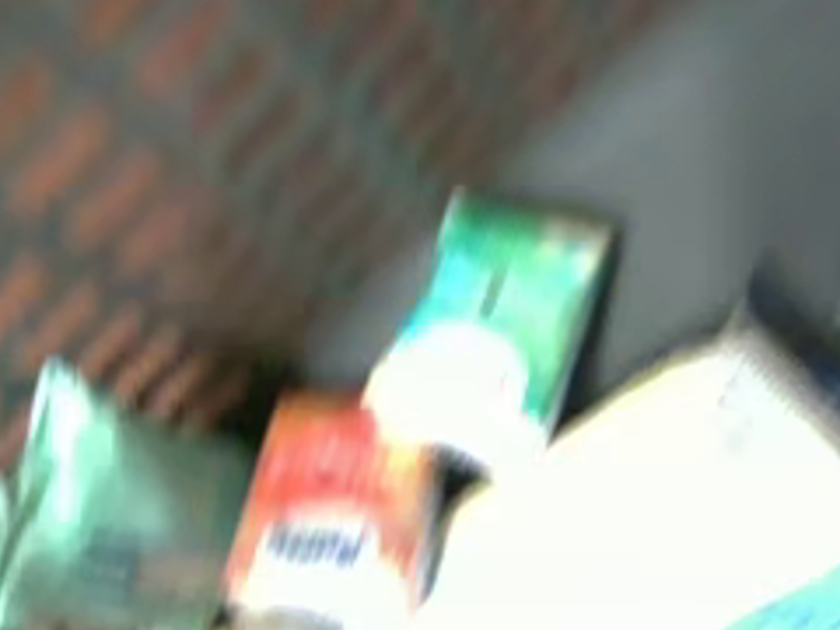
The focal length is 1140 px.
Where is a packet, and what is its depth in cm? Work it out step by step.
Location: (474, 369)
Edges: (444, 448), (536, 210)
Span in pixels = sqrt((536 - 444)**2 + (448 - 210)**2) = 255 px
Physical span ~ 8.0 cm
Depth = focal length * physical span / span in pixels = 1140 * 8.0 / 255 = 35.8 cm
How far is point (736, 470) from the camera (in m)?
0.31
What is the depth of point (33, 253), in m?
0.26
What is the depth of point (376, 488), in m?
0.33
